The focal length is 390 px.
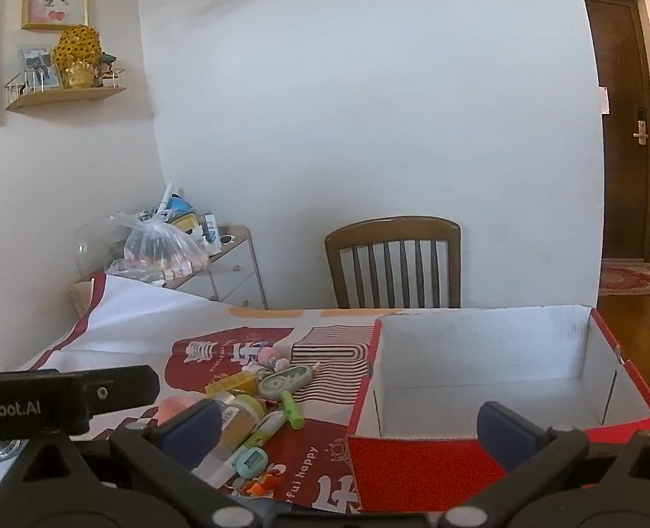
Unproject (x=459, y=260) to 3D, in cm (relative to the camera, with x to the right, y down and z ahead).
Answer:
(44.9, -1.9, 126.7)

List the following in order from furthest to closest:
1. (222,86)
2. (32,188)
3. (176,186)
(176,186) → (222,86) → (32,188)

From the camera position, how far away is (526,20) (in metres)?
0.97

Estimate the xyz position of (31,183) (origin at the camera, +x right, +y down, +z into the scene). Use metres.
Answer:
(-0.871, -0.267, 0.914)

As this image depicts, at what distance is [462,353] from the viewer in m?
0.47

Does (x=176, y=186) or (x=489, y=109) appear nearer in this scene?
(x=489, y=109)

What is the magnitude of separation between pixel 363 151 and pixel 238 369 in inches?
35.57

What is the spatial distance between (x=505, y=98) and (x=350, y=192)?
0.62 m

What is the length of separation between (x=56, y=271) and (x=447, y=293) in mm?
1297

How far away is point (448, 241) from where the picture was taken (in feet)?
4.13

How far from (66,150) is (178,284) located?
0.61 metres

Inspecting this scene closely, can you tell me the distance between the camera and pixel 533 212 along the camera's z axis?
1.19 metres

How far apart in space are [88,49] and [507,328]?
4.431 feet

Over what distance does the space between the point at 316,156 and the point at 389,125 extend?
0.894 ft

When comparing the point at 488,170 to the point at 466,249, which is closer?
the point at 488,170

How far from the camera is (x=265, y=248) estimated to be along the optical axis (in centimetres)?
152.0

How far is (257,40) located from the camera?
124.8cm

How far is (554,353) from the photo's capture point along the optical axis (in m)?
0.44

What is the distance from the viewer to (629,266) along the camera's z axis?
7.542 feet

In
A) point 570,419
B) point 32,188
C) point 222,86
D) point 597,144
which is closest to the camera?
point 570,419

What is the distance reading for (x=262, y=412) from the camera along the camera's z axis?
47.4 cm

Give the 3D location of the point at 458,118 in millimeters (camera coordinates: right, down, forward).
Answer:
(417, -479, 1161)

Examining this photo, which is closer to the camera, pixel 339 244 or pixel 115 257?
pixel 115 257
